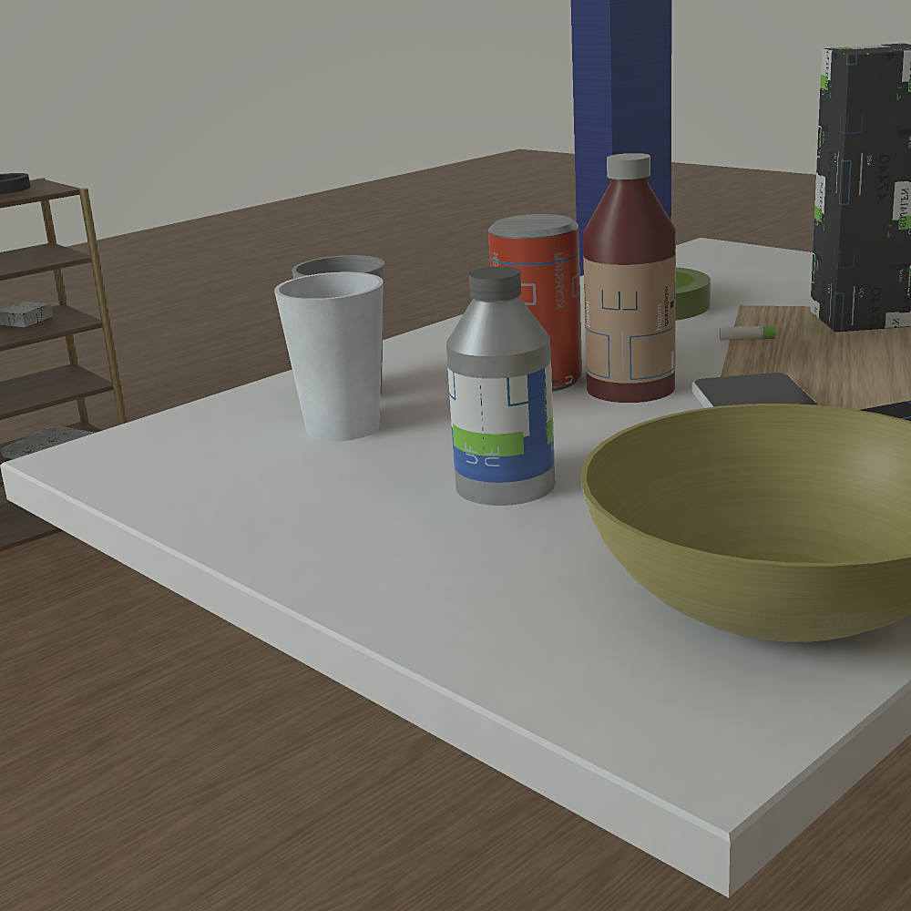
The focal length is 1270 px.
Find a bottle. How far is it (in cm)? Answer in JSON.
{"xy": [629, 288], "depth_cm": 88.0}
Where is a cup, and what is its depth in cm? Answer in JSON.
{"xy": [335, 351], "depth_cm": 84.3}
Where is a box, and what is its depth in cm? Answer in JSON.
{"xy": [864, 189], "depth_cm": 99.5}
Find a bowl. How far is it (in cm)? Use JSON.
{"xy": [762, 511], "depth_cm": 69.1}
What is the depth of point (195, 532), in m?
0.749
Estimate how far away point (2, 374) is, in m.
3.674
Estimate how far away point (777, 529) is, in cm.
68.4
